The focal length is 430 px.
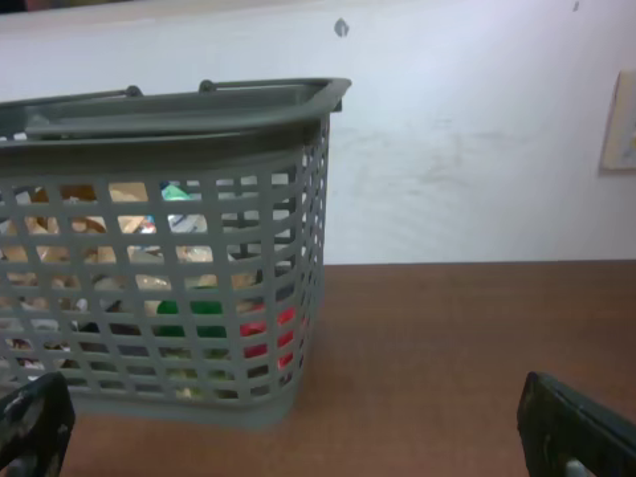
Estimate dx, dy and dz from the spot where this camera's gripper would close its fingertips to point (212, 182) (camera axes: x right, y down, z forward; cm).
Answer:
(-5.9, -6.8, 16.0)

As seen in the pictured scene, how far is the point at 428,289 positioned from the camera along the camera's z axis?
59.0 cm

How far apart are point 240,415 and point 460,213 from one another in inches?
16.50

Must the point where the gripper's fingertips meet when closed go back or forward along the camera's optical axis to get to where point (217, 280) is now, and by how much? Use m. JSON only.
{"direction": "forward", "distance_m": 0.199}

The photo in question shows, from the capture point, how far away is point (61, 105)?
442 millimetres

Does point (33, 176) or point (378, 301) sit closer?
point (33, 176)

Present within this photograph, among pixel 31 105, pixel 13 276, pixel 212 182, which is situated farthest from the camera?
pixel 31 105

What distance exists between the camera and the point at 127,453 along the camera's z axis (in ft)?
1.20

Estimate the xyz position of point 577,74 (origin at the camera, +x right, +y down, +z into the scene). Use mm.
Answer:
(322, -204, 544)

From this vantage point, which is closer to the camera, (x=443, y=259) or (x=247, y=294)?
(x=247, y=294)

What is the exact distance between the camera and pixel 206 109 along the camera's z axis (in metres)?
0.49

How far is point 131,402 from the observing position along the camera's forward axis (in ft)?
1.28

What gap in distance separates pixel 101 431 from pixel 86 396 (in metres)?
0.04

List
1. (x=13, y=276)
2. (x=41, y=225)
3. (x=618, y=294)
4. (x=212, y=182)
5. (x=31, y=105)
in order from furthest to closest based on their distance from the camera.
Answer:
(x=618, y=294) → (x=31, y=105) → (x=13, y=276) → (x=41, y=225) → (x=212, y=182)

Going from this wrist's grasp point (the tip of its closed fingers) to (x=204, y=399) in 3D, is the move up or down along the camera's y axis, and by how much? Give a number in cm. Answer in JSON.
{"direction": "down", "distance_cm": 10.4}

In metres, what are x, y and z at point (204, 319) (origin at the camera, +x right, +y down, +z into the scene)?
(-0.084, 0.060, 0.315)

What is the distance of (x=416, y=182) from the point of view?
61.5cm

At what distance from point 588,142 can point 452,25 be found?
0.24m

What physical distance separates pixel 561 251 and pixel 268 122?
0.57 meters

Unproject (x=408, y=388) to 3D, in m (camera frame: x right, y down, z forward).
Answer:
(0.089, 0.148, 0.426)

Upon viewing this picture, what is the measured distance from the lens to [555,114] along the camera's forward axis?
565mm

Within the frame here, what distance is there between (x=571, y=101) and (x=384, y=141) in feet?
0.78

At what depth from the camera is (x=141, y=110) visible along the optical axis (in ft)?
1.50

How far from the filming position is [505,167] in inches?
23.56

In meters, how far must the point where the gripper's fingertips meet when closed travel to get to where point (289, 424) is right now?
0.33

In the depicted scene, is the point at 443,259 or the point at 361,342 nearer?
the point at 361,342

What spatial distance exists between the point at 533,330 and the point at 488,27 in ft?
1.20
